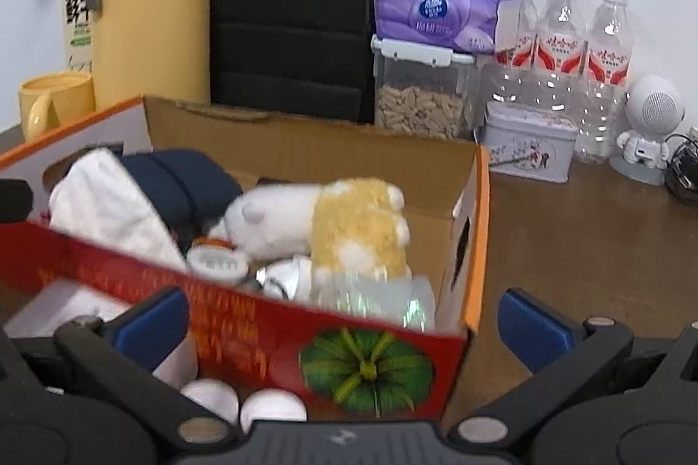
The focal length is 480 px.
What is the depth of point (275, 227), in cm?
30.2
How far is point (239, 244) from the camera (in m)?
0.31
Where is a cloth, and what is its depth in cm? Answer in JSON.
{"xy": [96, 203], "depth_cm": 23.6}
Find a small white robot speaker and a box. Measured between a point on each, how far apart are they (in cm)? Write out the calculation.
Small white robot speaker: pixel (654, 108), depth ≈ 49.0 cm
Box: pixel (427, 88), depth ≈ 50.0 cm
Gap in the image plane ≈ 29.2 cm
Depth gap = 50.0 - 49.0 = 1.0 cm
Straight-line distance = √(gap in the image plane² + depth gap²) = √(29.2² + 1.0²) = 29.2 cm
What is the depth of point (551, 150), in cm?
48.5
